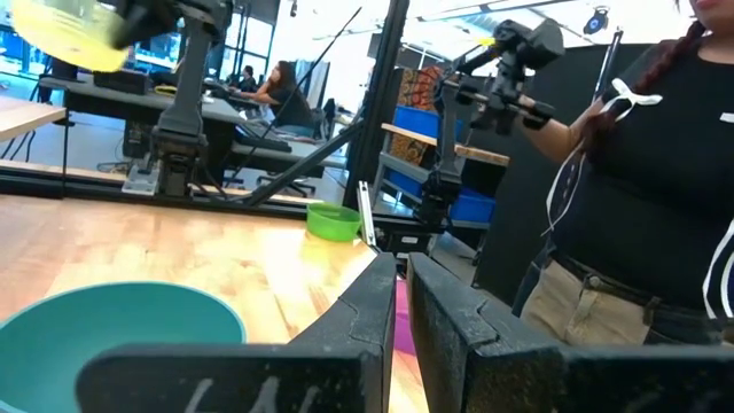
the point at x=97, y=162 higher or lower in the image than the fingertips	Higher.
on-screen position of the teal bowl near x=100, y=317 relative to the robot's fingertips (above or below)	Below.
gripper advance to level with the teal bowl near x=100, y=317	15 centimetres.
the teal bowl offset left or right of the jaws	Left by 23 centimetres.
